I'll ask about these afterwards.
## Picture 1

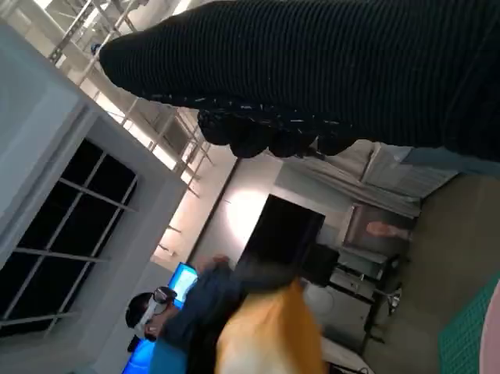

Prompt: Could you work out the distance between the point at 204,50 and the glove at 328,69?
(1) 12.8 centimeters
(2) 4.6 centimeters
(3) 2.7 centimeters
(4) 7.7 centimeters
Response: 3

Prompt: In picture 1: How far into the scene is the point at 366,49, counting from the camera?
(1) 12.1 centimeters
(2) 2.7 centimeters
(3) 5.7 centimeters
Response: 3

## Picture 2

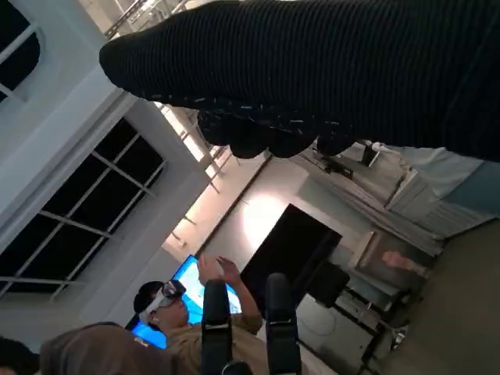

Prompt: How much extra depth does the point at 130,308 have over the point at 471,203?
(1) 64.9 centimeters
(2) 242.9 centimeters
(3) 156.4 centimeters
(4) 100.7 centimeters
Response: 2

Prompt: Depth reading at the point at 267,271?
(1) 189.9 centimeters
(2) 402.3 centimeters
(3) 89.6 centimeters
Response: 2

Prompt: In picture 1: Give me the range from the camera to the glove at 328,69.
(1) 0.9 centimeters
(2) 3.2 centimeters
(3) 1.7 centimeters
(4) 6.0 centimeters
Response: 4

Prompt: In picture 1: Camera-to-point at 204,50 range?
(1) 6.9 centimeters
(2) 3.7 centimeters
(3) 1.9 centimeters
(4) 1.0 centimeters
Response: 1

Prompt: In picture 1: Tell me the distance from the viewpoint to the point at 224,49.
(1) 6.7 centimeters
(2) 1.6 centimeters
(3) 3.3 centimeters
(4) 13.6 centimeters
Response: 1

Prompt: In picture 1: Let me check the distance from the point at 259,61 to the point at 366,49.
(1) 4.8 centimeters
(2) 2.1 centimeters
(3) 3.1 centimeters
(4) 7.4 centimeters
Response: 2

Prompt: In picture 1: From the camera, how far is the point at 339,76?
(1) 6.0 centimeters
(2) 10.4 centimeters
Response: 1

